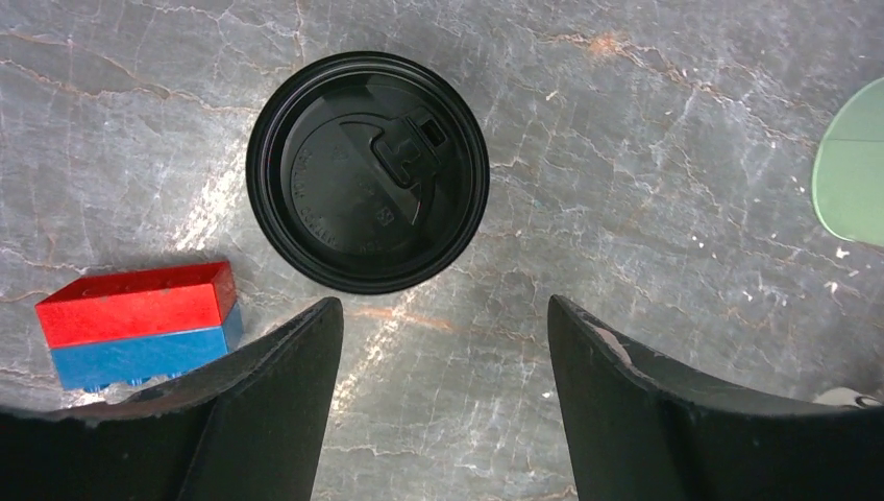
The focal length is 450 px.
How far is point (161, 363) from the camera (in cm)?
18.7
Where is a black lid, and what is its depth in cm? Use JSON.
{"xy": [366, 161], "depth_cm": 18.4}
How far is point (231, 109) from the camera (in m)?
0.196
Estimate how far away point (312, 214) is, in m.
0.188
